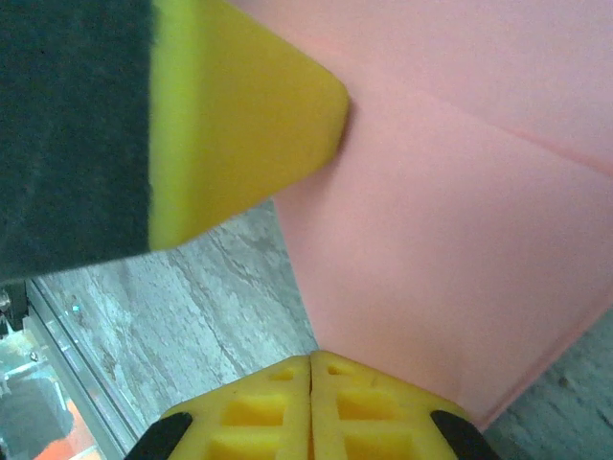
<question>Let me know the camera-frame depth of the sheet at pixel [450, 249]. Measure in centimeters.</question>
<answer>About 6.7 cm</answer>
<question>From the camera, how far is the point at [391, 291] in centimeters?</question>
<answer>About 7.7 cm</answer>
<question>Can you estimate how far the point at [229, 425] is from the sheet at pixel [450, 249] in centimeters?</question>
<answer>About 5.0 cm</answer>
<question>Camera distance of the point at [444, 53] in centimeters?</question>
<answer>About 6.0 cm</answer>
